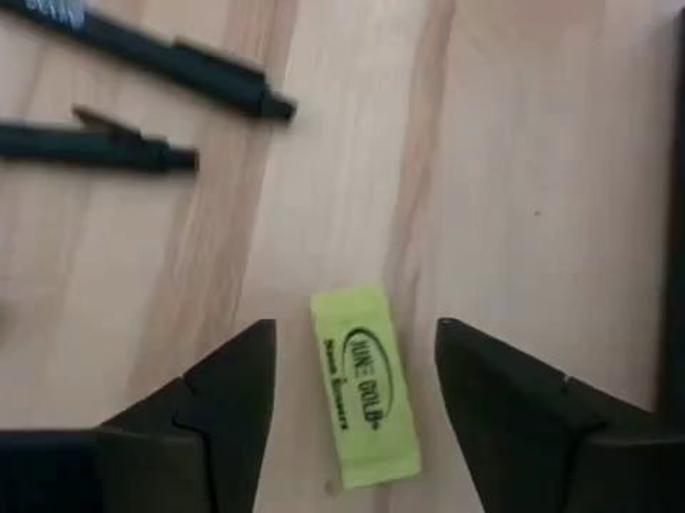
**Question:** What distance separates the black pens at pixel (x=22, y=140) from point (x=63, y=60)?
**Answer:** 29 mm

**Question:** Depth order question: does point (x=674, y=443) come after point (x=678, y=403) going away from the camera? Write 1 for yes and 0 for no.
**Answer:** 0

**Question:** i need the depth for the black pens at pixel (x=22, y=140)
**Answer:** 117 mm

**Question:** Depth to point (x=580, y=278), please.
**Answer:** 130 mm

